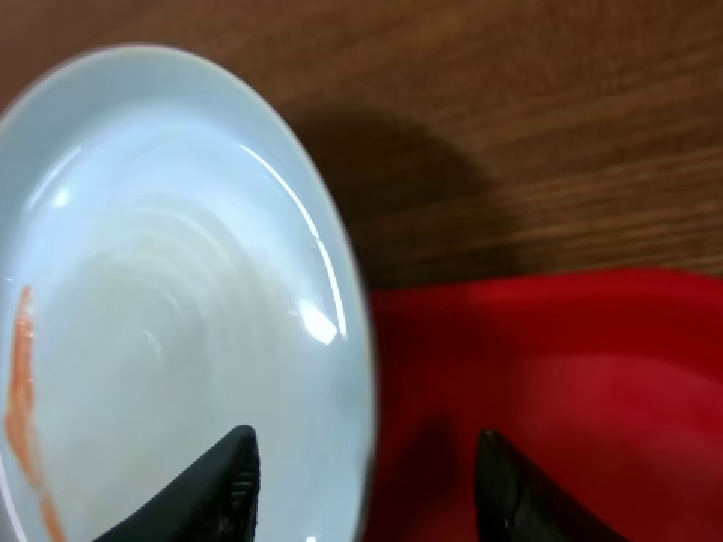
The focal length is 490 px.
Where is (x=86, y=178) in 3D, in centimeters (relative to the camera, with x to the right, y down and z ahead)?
(-8.1, -2.7, 14.3)

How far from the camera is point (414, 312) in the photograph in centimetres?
11.6

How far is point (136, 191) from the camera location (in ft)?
0.436

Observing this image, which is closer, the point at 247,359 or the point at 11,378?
the point at 247,359

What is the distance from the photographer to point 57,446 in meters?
0.158

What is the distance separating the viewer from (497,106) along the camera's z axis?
13.6 cm

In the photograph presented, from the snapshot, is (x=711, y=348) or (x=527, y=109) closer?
(x=711, y=348)

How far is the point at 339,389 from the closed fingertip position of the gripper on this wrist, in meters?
0.016

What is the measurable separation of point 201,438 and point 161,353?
0.026 metres

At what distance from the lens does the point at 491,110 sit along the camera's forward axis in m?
0.136

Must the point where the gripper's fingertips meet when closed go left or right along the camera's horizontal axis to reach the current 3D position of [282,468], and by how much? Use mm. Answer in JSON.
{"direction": "left", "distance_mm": 20}

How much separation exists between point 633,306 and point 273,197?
3.06 inches

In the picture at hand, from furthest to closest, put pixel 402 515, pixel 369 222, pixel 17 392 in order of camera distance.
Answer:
1. pixel 17 392
2. pixel 369 222
3. pixel 402 515

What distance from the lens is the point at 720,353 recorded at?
9.2 centimetres

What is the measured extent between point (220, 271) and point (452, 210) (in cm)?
6.4

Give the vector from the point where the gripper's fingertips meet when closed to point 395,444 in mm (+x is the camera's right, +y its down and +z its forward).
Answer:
(8, 9, 27)

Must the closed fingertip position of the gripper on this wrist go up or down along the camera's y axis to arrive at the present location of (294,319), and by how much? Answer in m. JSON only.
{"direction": "up", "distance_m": 0.023}

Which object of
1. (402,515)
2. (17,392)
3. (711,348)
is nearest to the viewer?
(711,348)

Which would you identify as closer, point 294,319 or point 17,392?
point 294,319

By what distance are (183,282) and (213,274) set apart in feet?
0.038

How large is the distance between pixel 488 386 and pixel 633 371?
1.21 inches

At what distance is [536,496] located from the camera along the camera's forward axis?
6.5 centimetres

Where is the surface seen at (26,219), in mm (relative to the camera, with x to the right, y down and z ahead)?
(-108, -17, 158)

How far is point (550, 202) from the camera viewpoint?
0.122 metres

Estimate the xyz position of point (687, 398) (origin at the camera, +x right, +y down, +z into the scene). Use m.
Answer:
(0.065, 0.025, 0.096)

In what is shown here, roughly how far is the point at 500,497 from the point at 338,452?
0.044m

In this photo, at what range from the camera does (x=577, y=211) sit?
0.119m
